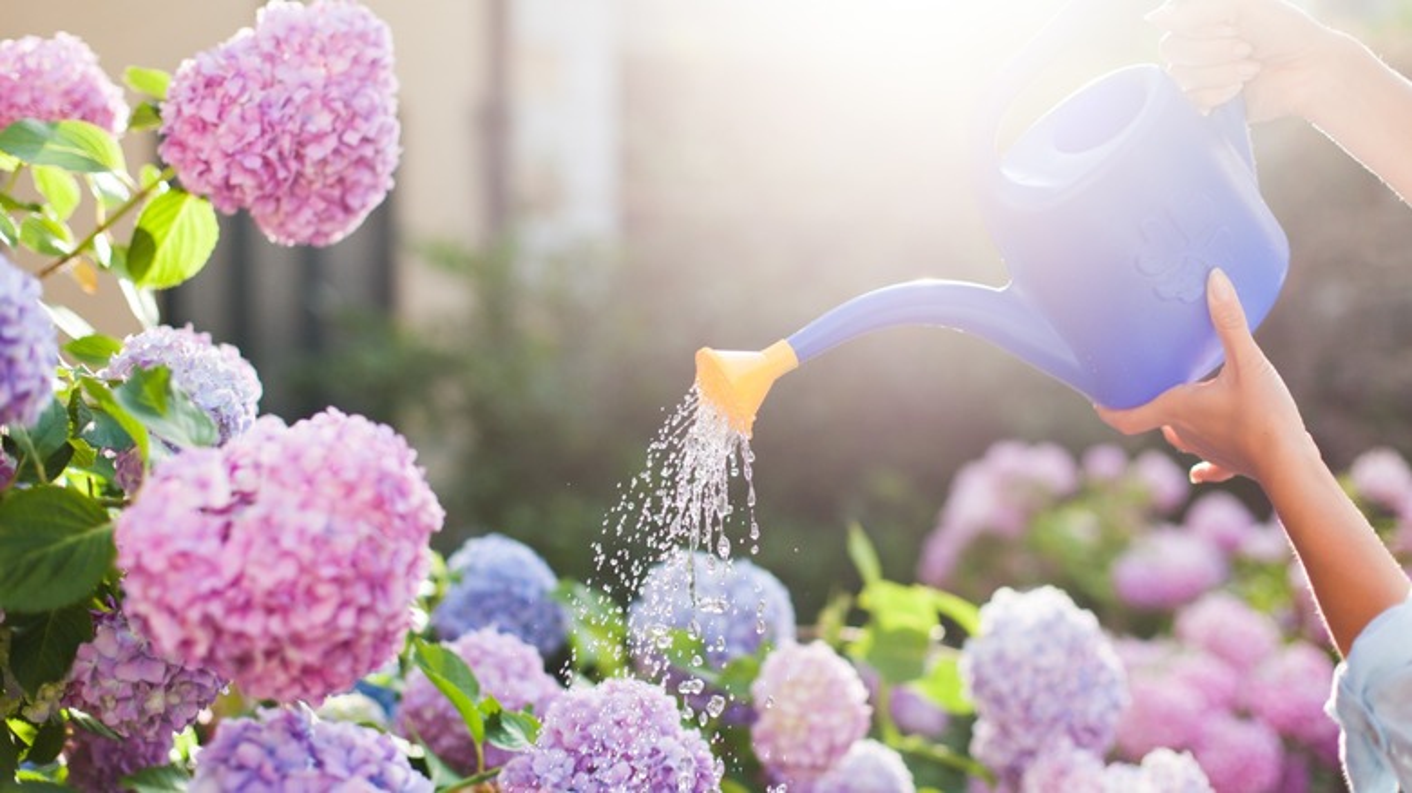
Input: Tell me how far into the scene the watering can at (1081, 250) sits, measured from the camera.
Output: Approx. 154.3 centimeters
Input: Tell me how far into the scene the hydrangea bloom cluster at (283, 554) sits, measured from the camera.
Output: Approx. 114.0 centimeters
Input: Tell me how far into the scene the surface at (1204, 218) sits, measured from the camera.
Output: Approx. 154.5 centimeters
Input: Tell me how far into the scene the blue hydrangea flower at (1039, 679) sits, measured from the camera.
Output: Approx. 181.9 centimeters
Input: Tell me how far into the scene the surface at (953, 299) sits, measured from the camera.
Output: Approx. 154.2 centimeters
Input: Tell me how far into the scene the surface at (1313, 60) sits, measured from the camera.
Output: Approx. 159.0 centimeters
